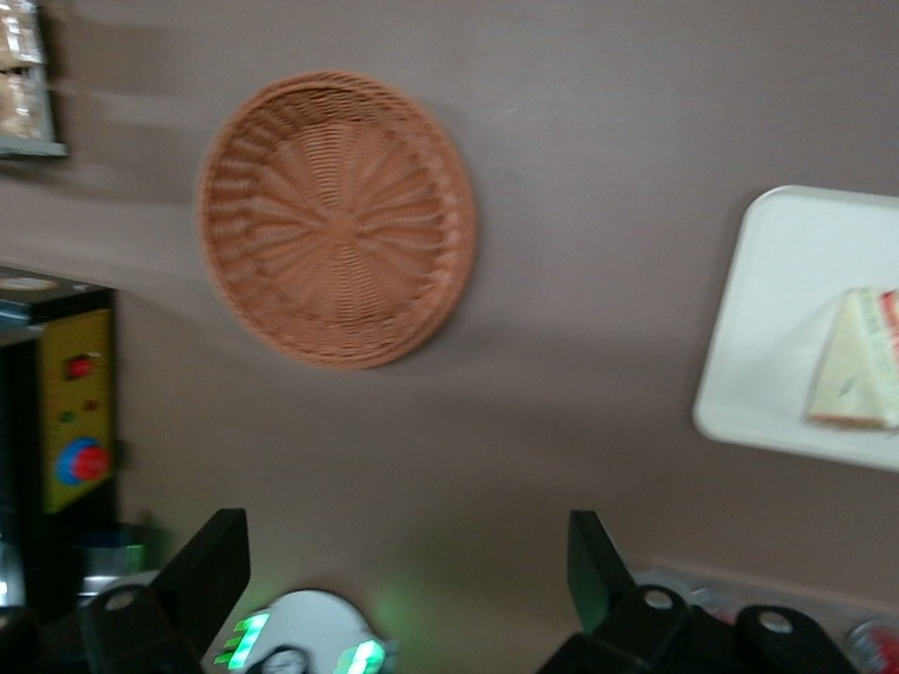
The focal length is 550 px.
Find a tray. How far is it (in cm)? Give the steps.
Pixel: (785, 309)
Opposite edges: (795, 450), (827, 190)
Size in the image = √((827 − 795)² + (450 − 190)²) = 262 px
Physical size ≈ 27.0 cm
Depth = focal length × physical size / size in the image = 550 × 27.0 / 262 = 56.7 cm
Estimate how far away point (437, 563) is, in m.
0.691
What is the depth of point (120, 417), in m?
0.709
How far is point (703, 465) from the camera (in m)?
0.605
